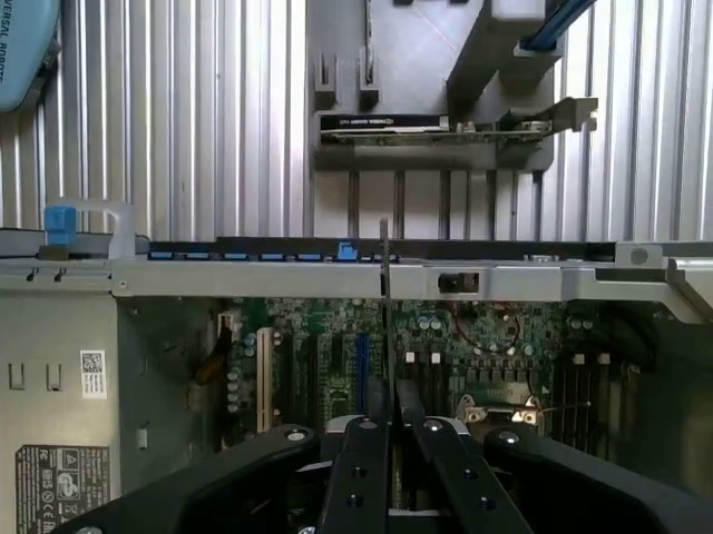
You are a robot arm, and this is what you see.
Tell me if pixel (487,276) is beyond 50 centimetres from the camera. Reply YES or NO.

NO

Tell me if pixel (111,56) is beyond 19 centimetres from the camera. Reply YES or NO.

YES

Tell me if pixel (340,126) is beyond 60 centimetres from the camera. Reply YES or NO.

NO

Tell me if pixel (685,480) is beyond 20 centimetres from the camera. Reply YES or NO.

YES

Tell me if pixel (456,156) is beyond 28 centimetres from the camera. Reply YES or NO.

YES

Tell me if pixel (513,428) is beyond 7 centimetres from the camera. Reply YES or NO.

YES

